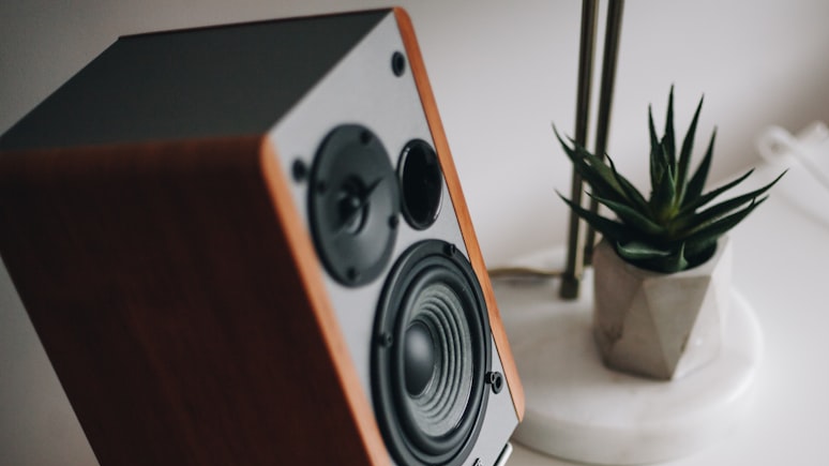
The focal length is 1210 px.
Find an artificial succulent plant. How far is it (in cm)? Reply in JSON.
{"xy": [666, 206], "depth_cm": 72.1}
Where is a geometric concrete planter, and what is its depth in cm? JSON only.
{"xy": [661, 314], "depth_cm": 73.2}
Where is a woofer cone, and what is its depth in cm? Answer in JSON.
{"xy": [432, 359], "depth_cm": 60.9}
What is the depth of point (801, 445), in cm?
75.9
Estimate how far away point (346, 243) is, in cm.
53.3
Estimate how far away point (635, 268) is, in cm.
72.6
